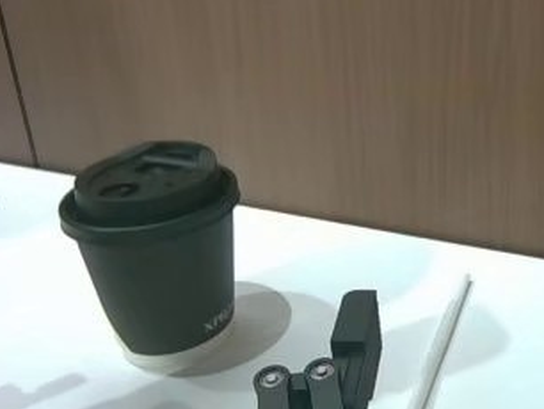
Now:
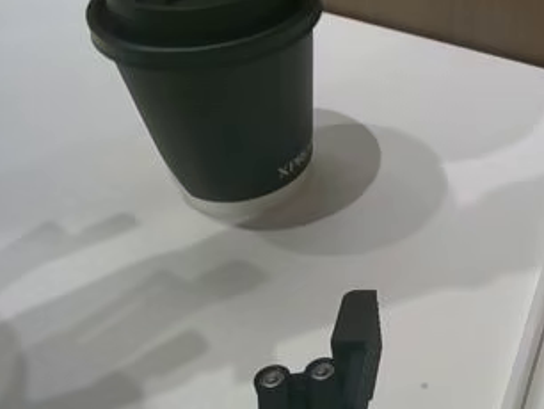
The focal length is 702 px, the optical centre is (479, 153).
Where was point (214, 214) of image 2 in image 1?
[149, 367]
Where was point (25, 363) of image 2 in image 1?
out of view
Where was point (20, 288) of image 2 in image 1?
out of view
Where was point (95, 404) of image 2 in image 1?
out of view
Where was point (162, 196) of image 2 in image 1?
[107, 357]
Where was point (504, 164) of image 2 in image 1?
[391, 313]
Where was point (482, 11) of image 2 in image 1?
[377, 197]
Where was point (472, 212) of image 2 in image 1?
hidden
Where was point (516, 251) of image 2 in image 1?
[397, 377]
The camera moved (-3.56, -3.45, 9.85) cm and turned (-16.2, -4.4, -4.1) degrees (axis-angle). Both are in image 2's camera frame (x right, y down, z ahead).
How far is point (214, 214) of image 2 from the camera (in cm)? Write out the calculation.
Same point in image 1: (149, 367)
Lens distortion: small
With the camera's turn undone = (149, 367) rotated by (16.2, 4.4, 4.1) degrees = (218, 139)
Parallax in y = 139 - 214 = -75 px
Pixels from centre = 139 - 153 = -14 px
Depth = (focal length * move down - pixels from centre * move ahead) / parallax = (702 * (-3.45) - (-14) * 9.85) / (-75) = (-2421.9 - (-137.9)) / (-75) = -2284 / (-75) = 30.5 cm
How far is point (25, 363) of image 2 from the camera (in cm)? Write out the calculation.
Same point in image 1: out of view, so can't triangulate
Depth by eye: about 25.4 cm
